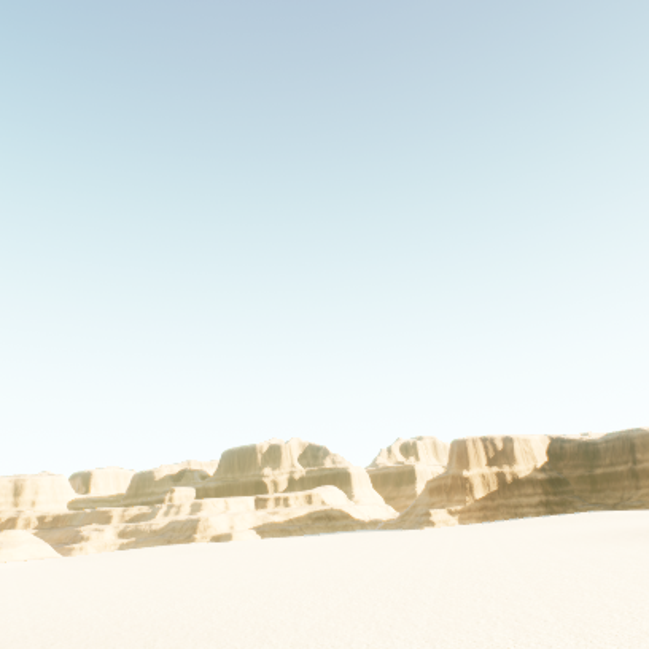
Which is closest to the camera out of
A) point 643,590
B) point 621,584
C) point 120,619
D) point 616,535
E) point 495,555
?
point 643,590

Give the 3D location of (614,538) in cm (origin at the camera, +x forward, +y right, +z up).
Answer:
(3668, 2267, -1698)

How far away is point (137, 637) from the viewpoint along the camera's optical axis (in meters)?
16.2

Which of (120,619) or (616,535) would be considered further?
(616,535)

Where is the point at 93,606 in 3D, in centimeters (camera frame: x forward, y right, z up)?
(2426, -1121, -1405)

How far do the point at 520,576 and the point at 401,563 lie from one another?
448 inches

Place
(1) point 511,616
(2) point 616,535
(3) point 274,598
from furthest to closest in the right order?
(2) point 616,535, (3) point 274,598, (1) point 511,616

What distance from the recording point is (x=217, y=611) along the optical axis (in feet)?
64.7

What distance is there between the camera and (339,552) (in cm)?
4605

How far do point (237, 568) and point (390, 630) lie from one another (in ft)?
91.8

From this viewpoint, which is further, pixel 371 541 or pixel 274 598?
pixel 371 541

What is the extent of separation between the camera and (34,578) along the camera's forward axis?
153 ft

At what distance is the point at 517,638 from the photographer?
11.8 meters

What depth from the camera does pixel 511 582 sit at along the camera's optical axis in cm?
2027

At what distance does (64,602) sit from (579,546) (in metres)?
32.4

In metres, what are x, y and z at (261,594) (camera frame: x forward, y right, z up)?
(23.52, -2.96, -13.24)

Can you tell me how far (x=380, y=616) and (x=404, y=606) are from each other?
166 cm

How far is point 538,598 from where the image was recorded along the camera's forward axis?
16.4 meters

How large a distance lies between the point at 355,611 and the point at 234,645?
198 inches

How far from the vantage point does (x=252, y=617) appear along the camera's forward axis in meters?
17.7

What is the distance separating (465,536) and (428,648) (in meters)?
47.3

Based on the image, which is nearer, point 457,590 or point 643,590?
point 643,590

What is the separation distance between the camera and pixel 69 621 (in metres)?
20.6
